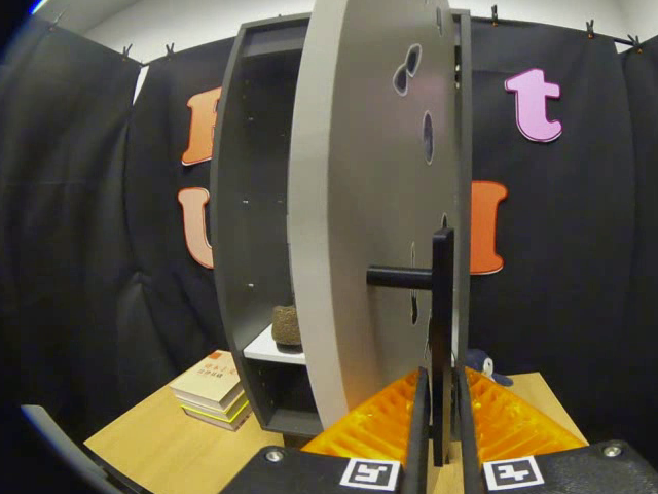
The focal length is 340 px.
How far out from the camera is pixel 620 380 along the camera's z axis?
2.508 ft

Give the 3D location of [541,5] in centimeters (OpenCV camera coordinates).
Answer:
(73.7, -114.2, 81.3)

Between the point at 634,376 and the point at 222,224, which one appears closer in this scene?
the point at 222,224

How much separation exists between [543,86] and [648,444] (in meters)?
1.485

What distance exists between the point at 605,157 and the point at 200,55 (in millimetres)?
1474

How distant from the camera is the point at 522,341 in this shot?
87.2 cm

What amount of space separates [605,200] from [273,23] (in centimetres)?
101.4

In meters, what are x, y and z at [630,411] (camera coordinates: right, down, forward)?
(0.977, 0.722, 0.692)

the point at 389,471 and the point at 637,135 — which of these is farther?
the point at 637,135

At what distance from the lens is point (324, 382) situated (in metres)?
0.123

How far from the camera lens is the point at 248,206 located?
566 mm

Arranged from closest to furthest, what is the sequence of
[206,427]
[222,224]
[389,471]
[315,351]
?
[389,471]
[315,351]
[222,224]
[206,427]

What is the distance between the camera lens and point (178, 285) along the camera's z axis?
3.624ft

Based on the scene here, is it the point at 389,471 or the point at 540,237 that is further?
the point at 540,237

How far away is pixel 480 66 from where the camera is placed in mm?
808

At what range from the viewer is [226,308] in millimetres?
494

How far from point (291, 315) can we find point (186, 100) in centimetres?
98.7

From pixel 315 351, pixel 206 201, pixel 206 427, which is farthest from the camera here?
pixel 206 201

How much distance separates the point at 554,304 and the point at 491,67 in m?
0.870

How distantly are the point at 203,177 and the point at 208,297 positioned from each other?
0.428 meters

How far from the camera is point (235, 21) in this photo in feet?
3.583

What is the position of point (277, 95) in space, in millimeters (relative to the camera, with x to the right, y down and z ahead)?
(-129, -343, 624)

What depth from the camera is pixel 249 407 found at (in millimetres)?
719
